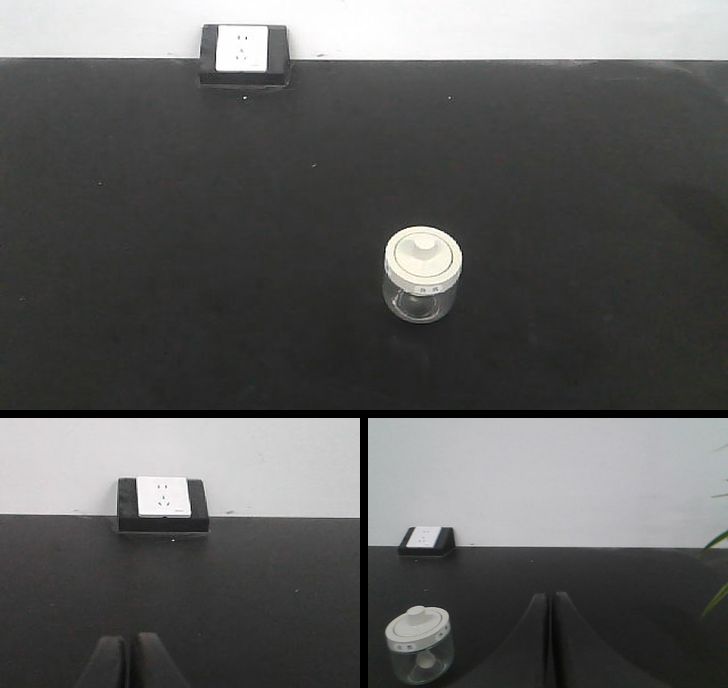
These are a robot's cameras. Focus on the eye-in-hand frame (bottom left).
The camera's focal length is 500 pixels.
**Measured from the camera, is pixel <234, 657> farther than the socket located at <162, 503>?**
No

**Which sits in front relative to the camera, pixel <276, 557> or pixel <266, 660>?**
Pixel <266, 660>

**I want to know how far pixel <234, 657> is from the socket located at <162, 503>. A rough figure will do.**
About 38 cm

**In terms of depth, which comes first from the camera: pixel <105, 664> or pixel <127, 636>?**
Pixel <105, 664>

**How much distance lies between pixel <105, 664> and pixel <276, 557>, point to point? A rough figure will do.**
About 65 cm

